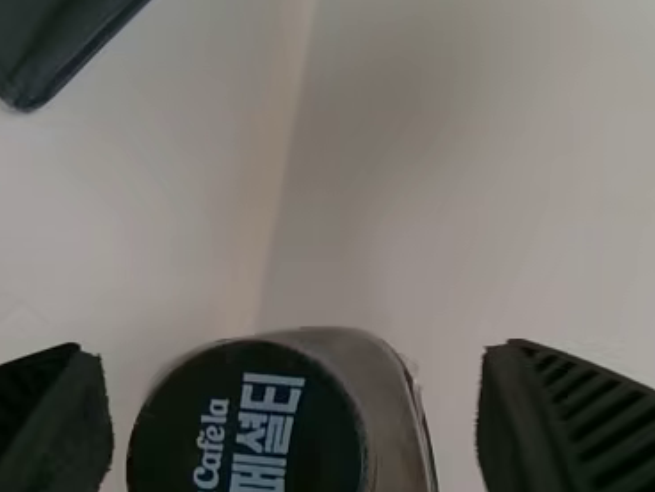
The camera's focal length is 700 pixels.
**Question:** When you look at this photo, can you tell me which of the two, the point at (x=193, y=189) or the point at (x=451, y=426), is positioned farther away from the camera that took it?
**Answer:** The point at (x=193, y=189).

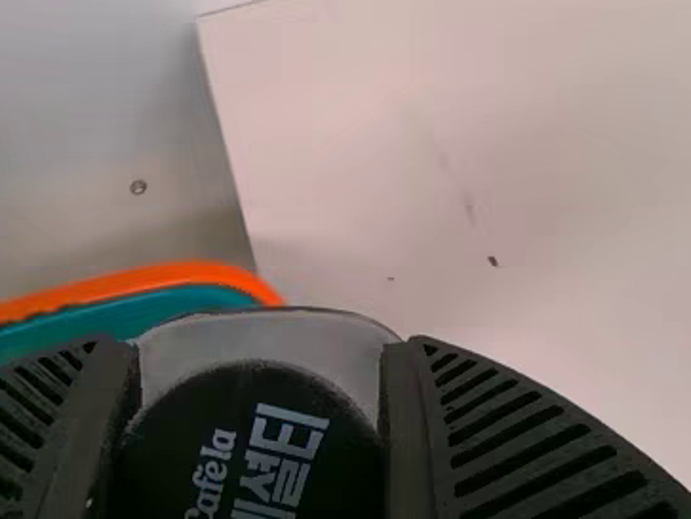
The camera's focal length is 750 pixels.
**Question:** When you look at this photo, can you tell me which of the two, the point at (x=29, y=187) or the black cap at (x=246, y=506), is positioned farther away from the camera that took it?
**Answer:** The point at (x=29, y=187).

